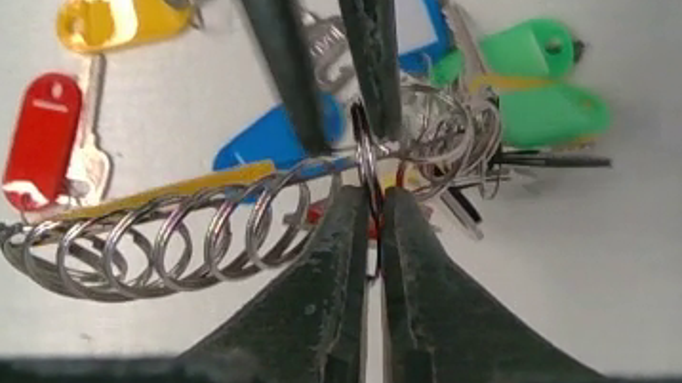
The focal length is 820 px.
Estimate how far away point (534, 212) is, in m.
0.267
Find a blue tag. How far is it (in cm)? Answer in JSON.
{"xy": [420, 16], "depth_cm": 26.7}
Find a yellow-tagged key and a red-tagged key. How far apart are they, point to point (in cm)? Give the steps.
Yellow-tagged key: at (122, 16), depth: about 28.6 cm
Red-tagged key: at (48, 111), depth: about 28.5 cm
Offset in the image plane: about 4.2 cm
Depth offset = 28.6 - 28.5 = 0.1 cm
Total distance = sqrt(offset in the image plane^2 + depth offset^2) = sqrt(4.2^2 + 0.1^2) = 4.2 cm
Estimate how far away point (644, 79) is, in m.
0.268
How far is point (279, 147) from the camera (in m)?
0.271
